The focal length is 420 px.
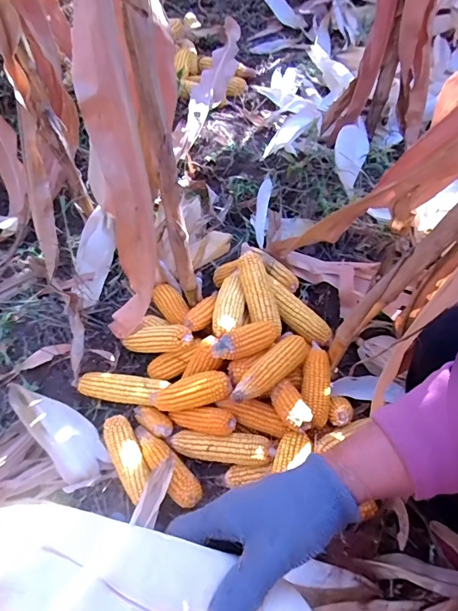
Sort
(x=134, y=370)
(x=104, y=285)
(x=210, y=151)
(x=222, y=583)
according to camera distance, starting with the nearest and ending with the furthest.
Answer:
(x=222, y=583), (x=134, y=370), (x=104, y=285), (x=210, y=151)

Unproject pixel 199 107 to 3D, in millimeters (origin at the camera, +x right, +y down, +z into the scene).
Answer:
(-74, -501, 1075)

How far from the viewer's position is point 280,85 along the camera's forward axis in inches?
47.73

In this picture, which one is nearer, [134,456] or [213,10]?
[134,456]

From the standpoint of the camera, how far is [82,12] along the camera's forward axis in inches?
13.02

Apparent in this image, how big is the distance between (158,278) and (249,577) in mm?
689

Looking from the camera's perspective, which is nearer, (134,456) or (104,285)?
(134,456)

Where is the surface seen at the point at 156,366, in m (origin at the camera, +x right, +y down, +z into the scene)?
(-0.133, 0.113, 0.781)

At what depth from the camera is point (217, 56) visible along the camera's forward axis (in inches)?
51.48

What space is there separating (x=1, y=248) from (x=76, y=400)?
457mm

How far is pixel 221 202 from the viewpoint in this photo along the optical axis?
1.001 m

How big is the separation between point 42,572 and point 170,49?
1.677 feet

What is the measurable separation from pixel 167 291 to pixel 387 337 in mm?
449

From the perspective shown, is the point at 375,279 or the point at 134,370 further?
the point at 134,370

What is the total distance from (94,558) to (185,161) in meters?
0.947

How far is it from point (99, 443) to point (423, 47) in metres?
0.956

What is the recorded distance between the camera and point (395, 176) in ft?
1.760

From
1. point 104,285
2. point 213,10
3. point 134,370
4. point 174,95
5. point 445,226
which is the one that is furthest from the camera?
point 213,10

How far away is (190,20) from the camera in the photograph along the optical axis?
1.457 m

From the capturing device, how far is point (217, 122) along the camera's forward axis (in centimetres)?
113.3

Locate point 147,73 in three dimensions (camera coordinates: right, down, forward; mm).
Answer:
(-85, -243, 445)

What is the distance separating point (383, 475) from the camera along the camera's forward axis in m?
0.298

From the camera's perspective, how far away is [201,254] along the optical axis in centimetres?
86.0
